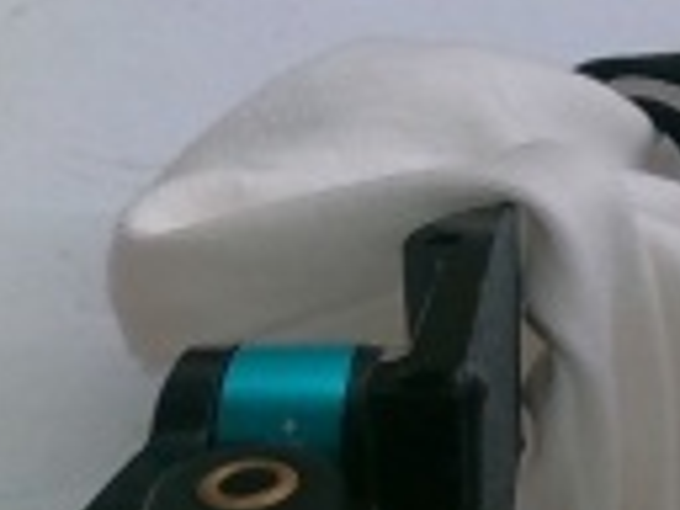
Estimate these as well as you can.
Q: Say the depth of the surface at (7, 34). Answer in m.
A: Relative to the camera, the surface at (7, 34) sits at a depth of 0.226 metres.
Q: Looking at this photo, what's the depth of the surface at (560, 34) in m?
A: The camera depth at the surface at (560, 34) is 0.266 metres.
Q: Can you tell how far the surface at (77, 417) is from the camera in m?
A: From the lens, the surface at (77, 417) is about 0.174 metres away.
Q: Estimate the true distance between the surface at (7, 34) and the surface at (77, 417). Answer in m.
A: The distance of the surface at (7, 34) from the surface at (77, 417) is about 0.084 metres.
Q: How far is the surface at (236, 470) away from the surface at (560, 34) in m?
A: The actual distance between the surface at (236, 470) and the surface at (560, 34) is close to 0.209 metres.
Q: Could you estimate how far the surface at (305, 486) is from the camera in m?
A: The camera sees the surface at (305, 486) at a depth of 0.073 metres.
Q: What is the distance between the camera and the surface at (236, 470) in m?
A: Relative to the camera, the surface at (236, 470) sits at a depth of 0.076 metres.
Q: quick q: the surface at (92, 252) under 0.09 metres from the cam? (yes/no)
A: no
